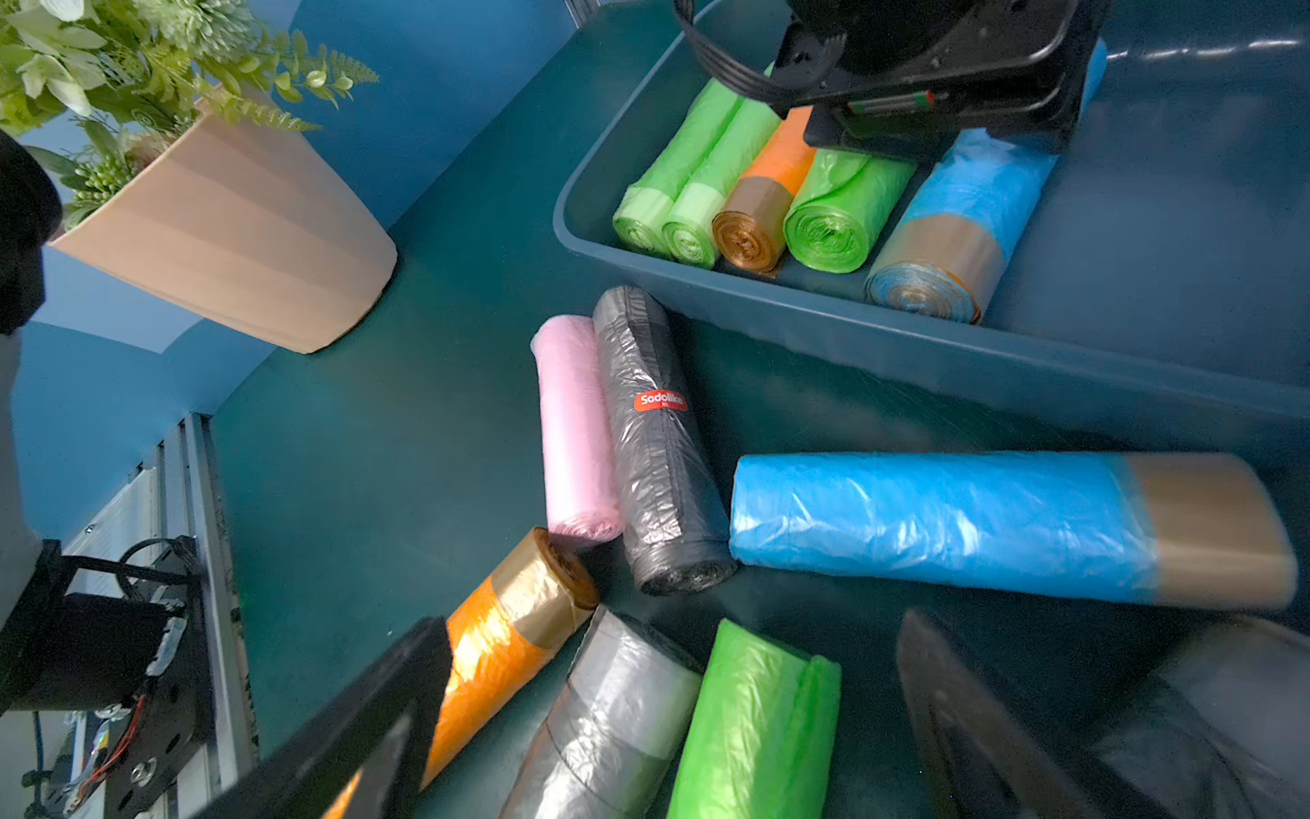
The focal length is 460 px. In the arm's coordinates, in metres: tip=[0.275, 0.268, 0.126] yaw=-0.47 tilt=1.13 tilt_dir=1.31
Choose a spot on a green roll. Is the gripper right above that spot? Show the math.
Green roll: at (759, 716)
Going straight down, the gripper lands at: (757, 692)
Gap right in the image ~ -0.001 m
Gap up in the image ~ -0.006 m
Image right, in the arm's axes = (cos(yaw), sin(yaw)) = (cos(-0.47), sin(-0.47)) = (0.892, -0.453)
Image up, in the arm's axes = (-sin(yaw), cos(yaw)) = (0.453, 0.892)
Move = gap right * image right + gap up * image up = -0.001 * (0.892, -0.453) + (-0.006) * (0.453, 0.892) = (-0.004, -0.005) m
Target = tip + move = (0.275, 0.268) + (-0.004, -0.005) = (0.271, 0.263) m
Distance to move = sqrt((-0.004)**2 + (-0.005)**2) = 0.006 m
Lined up (within 0.02 m)? 0.006 < 0.02, so yes
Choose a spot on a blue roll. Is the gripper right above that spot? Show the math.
Blue roll: at (957, 212)
Going straight down, the gripper lands at: (757, 692)
Gap right in the image ~ 0.109 m
Gap up in the image ~ 0.161 m
Image right, in the arm's axes = (cos(yaw), sin(yaw)) = (cos(-0.47), sin(-0.47)) = (0.892, -0.453)
Image up, in the arm's axes = (-sin(yaw), cos(yaw)) = (0.453, 0.892)
Move = gap right * image right + gap up * image up = 0.109 * (0.892, -0.453) + 0.161 * (0.453, 0.892) = (0.170, 0.094) m
Target = tip + move = (0.275, 0.268) + (0.170, 0.094) = (0.445, 0.362) m
Distance to move = sqrt(0.170**2 + 0.094**2) = 0.194 m
Lined up (within 0.02 m)? 0.194 >= 0.02, so no
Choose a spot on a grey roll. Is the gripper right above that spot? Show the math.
Grey roll: at (617, 716)
Going straight down, the gripper lands at: (757, 692)
Gap right in the image ~ -0.051 m
Gap up in the image ~ -0.006 m
Image right, in the arm's axes = (cos(yaw), sin(yaw)) = (cos(-0.47), sin(-0.47)) = (0.892, -0.453)
Image up, in the arm's axes = (-sin(yaw), cos(yaw)) = (0.453, 0.892)
Move = gap right * image right + gap up * image up = -0.051 * (0.892, -0.453) + (-0.006) * (0.453, 0.892) = (-0.048, 0.018) m
Target = tip + move = (0.275, 0.268) + (-0.048, 0.018) = (0.227, 0.286) m
Distance to move = sqrt((-0.048)**2 + 0.018**2) = 0.051 m
Lined up (within 0.02 m)? 0.051 >= 0.02, so no
